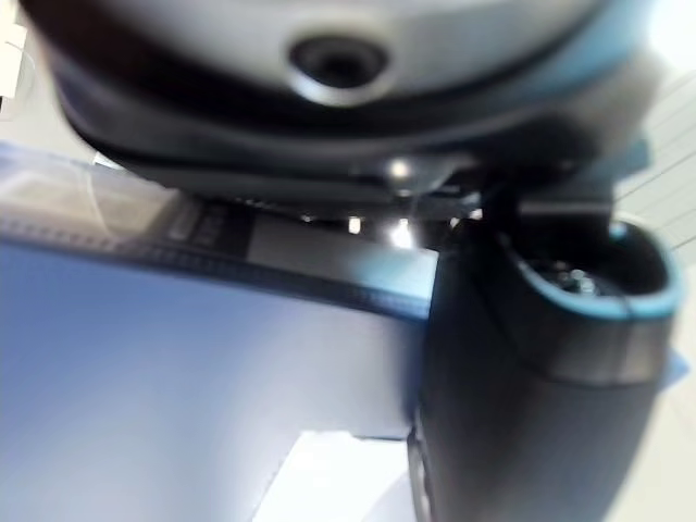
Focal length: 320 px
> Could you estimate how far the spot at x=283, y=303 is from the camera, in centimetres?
7.4 cm
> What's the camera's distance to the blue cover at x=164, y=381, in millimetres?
83 mm
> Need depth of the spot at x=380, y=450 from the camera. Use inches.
3.9 in
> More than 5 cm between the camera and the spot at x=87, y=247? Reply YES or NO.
YES
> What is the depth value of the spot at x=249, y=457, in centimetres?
9.8 cm
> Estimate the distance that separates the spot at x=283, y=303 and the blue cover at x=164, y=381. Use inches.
1.6 in
